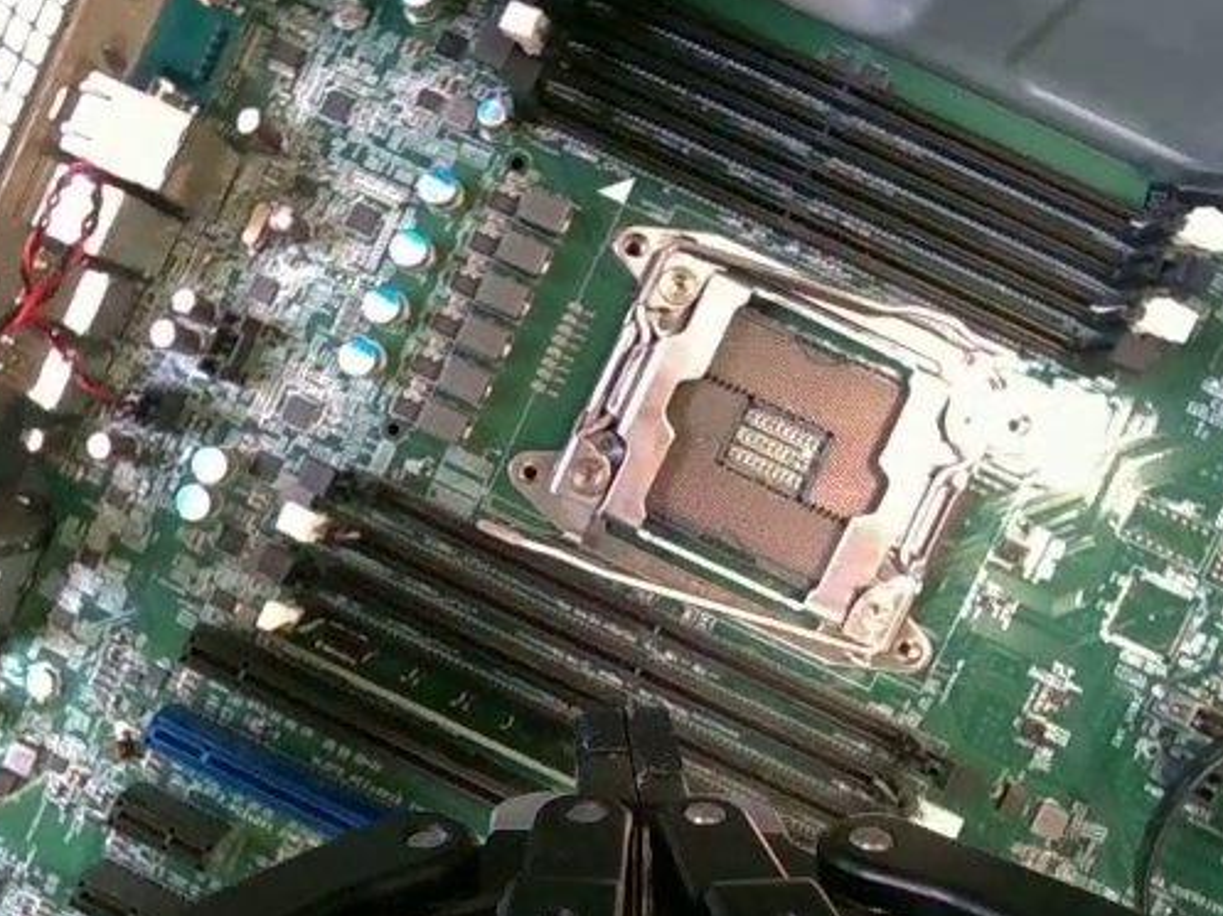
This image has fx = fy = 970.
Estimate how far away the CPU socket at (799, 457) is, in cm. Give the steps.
Physical span ≈ 8.2 cm
Endpoints: (595, 387), (954, 511)
Span in pixels = √((954 - 595)² + (511 - 387)²) = 380 px
Distance from the camera = focal length × physical span / span in pixels = 970 × 8.2 / 380 = 20.9 cm
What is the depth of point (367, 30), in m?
0.219
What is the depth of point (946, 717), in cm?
21.4
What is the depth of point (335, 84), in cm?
21.9
